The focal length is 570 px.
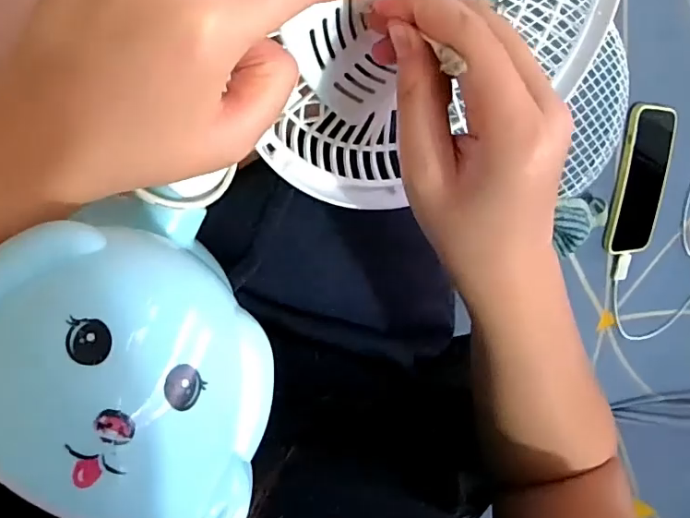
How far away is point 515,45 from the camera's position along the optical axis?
0.188m

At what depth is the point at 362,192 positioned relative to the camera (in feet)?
0.906

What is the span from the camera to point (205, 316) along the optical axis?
17.3 cm

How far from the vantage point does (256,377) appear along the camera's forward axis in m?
0.189

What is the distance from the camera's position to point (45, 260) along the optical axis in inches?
5.97

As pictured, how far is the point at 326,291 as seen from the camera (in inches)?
12.99

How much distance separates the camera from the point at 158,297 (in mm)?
163

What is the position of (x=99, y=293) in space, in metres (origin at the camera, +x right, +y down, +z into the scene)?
(-0.069, 0.011, 0.152)

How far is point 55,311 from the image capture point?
5.67 inches

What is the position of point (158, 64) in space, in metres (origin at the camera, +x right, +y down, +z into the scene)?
(-0.051, -0.054, 0.144)

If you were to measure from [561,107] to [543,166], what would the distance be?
2.5cm

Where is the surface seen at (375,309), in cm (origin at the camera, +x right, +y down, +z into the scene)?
(1.9, 3.0, 34.5)

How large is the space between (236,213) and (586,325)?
441 mm

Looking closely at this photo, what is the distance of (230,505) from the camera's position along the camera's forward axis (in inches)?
7.00
